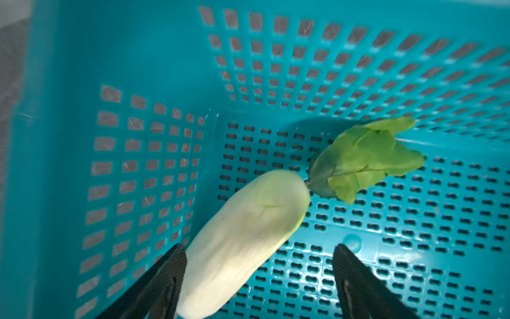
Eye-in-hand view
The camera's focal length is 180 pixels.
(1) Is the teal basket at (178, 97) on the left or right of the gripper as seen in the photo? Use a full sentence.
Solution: Compared with the jaws, the teal basket at (178, 97) is off to the left.
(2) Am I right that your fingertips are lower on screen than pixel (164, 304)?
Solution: No.
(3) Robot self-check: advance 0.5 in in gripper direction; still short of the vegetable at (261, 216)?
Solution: Yes
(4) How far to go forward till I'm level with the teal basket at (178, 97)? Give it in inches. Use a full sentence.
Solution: Projected onto the approach axis, the distance from the fingertips to the teal basket at (178, 97) comes to 2.4 in.
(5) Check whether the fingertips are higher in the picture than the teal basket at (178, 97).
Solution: No.
